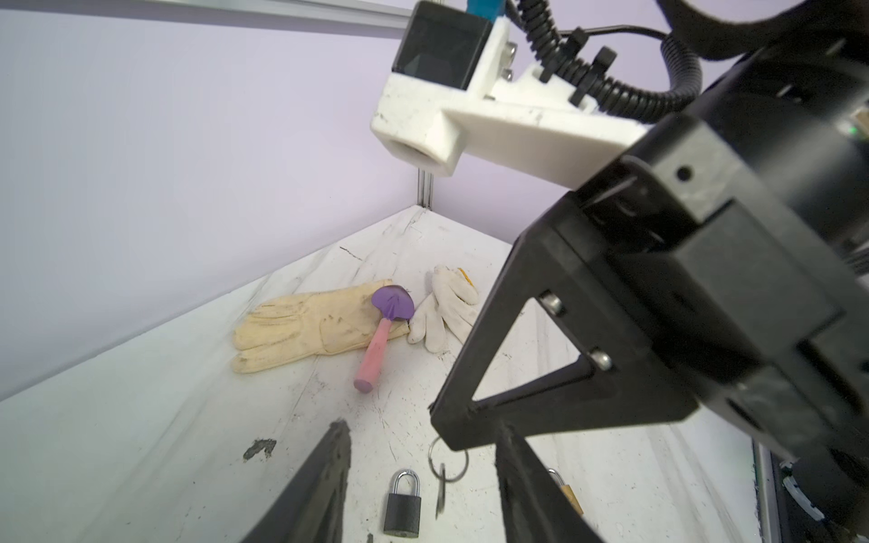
**quick one: wrist camera frame, up or down for the fingers to point at the ringed key at x=441, y=491**
down

**How far does the camera sit from the ringed key at x=441, y=491? In cm, please. Number only.**
30.8

**What distance lies between the black padlock at x=402, y=505 and the tips of the gripper? In cm, please. Number only.**
25.1

**Estimate how far the ringed key at x=441, y=491 sits to the left or right of the gripper tips. In cm, please.**
1.7 right

